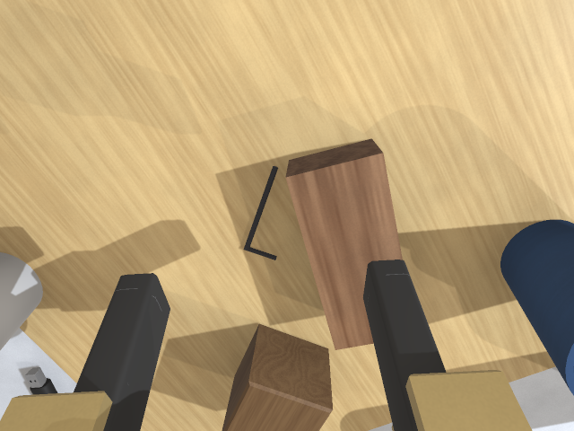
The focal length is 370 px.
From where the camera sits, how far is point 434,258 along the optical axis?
0.711ft

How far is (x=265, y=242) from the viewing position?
0.717 ft

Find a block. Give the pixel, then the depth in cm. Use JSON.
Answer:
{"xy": [344, 229], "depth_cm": 17.8}

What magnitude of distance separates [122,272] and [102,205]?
4.5 centimetres

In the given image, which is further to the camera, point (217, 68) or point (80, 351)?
point (80, 351)

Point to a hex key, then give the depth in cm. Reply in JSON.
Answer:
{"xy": [258, 216], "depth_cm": 20.9}

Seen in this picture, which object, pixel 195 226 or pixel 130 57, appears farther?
pixel 195 226

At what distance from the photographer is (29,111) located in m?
0.20

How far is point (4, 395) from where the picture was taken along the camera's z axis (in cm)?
28.3

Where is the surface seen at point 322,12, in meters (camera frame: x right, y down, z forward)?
(0.016, -0.094, 0.170)

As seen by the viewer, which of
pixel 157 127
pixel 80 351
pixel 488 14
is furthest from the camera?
pixel 80 351

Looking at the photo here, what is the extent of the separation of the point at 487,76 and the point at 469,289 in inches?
4.77

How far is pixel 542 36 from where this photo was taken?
6.68 inches

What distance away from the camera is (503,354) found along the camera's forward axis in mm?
241

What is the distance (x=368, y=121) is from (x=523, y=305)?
0.12m

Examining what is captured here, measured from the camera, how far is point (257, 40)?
0.18 meters

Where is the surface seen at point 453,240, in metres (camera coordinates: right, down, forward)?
(0.095, 0.014, 0.212)

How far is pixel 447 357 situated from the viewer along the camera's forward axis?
0.803 ft

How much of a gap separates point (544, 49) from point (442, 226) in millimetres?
96
